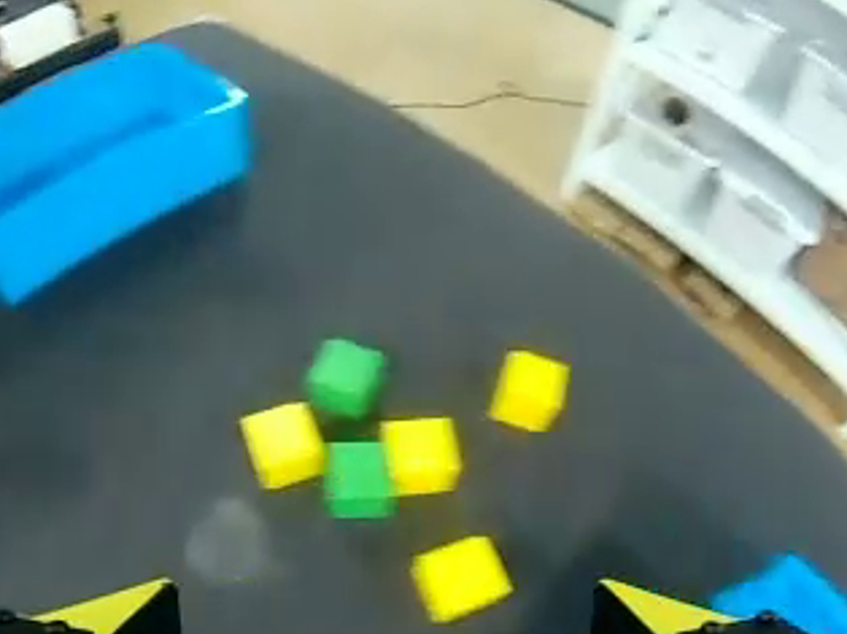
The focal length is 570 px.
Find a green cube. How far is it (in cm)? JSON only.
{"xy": [354, 478], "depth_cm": 27.2}
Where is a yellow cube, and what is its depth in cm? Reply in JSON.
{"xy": [462, 578], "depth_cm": 25.0}
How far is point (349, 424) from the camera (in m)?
0.32
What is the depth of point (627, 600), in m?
0.10
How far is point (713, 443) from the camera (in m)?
0.34
